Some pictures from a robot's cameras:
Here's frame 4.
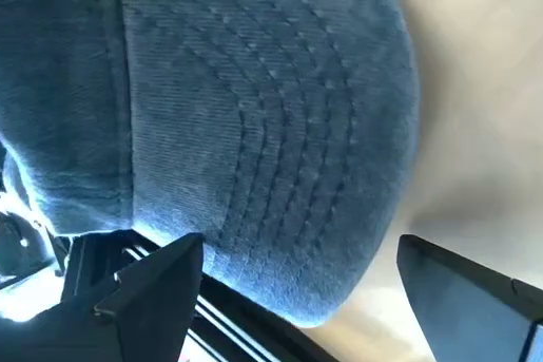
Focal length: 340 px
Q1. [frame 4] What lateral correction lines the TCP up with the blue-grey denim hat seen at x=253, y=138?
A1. 1.7 cm left

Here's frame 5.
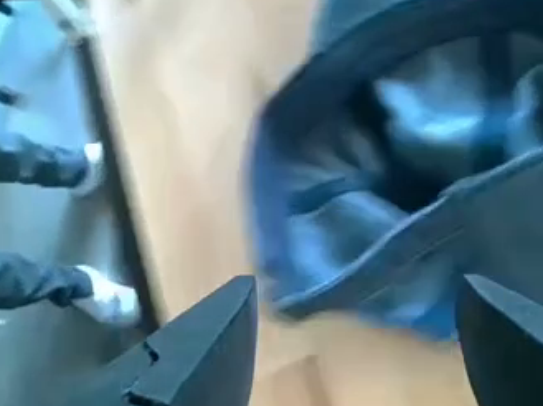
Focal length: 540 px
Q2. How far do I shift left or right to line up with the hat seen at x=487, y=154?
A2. 7.4 cm right

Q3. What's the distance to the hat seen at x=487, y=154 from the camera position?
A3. Approximately 25.9 cm

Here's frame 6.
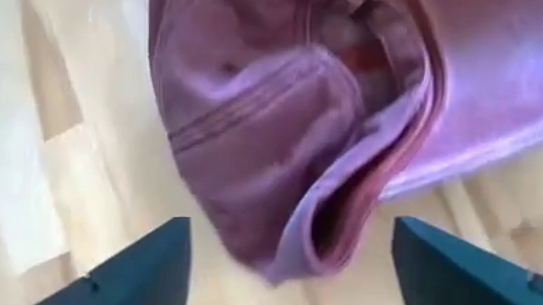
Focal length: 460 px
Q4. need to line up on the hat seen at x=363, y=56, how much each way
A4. 3.5 cm right; 2.8 cm up

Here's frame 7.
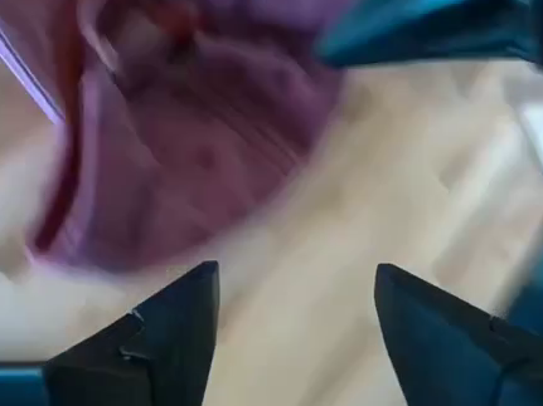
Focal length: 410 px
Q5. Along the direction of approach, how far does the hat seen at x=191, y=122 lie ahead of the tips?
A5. Approximately 12.6 cm

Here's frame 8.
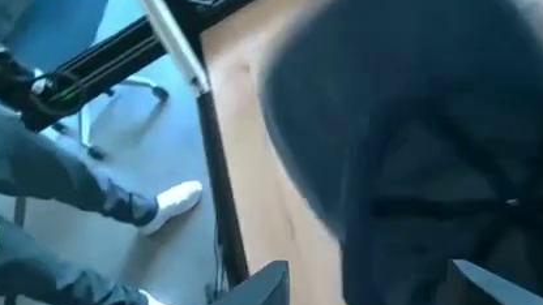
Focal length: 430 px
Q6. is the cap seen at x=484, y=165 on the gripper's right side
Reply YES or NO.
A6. YES

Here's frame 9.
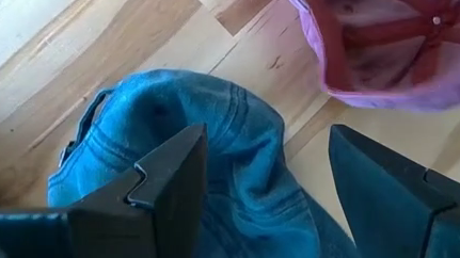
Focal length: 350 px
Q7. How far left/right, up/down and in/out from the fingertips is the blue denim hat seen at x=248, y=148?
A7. 0.8 cm left; 5.5 cm down; 8.8 cm forward

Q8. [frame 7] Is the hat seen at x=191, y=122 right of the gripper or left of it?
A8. Left

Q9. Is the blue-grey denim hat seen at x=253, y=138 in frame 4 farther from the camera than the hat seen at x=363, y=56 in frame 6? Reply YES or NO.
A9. NO

